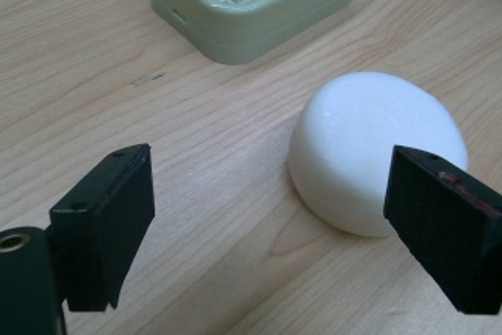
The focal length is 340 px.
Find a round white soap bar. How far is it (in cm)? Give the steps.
Location: (368, 113)
Endpoints: (306, 204), (431, 95)
Size in pixels = √((431 - 306)² + (204 - 95)²) = 166 px
Actual size ≈ 6.8 cm
Depth = focal length · actual size / size in pixels = 340 · 6.8 / 166 = 13.9 cm
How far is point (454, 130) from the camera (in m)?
0.130
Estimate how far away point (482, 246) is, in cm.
6.3
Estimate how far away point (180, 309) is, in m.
0.122
